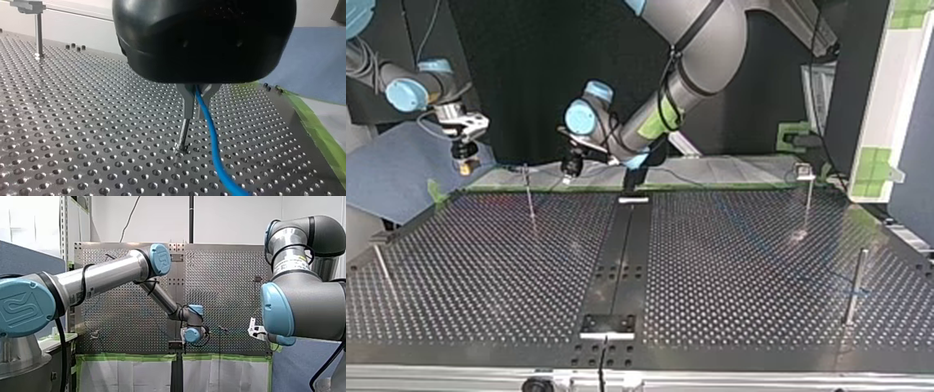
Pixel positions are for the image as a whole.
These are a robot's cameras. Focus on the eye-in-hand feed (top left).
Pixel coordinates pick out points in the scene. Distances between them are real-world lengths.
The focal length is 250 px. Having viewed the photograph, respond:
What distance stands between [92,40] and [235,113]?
901 millimetres

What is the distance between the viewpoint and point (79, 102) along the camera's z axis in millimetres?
375

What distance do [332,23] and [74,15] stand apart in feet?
3.90

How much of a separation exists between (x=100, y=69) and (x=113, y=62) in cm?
7.5

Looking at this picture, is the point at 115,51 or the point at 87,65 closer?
the point at 87,65

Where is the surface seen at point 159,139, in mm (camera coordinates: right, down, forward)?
(-21, 43, 316)

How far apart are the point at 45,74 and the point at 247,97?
0.40 meters

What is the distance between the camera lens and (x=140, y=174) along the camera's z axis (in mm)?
250

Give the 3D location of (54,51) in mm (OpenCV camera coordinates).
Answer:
(-293, -132, 600)

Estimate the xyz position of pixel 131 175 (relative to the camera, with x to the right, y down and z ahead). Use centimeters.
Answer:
(-4.4, 6.9, 24.6)

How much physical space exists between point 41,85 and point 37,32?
183 mm

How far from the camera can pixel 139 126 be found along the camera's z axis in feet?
1.11

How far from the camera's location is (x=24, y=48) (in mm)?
574

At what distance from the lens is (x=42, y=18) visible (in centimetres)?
112.2

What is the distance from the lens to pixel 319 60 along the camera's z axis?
35.07 inches

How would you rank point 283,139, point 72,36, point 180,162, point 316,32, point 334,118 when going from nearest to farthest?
point 180,162
point 283,139
point 334,118
point 316,32
point 72,36

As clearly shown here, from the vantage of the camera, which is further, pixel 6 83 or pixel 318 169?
pixel 6 83

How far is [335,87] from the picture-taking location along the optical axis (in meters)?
0.80

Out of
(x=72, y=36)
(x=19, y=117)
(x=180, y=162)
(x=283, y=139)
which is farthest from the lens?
(x=72, y=36)

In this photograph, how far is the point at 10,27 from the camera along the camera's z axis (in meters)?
1.16

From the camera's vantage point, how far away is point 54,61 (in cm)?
52.7

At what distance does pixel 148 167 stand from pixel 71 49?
49.4cm

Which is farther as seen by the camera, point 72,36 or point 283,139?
point 72,36
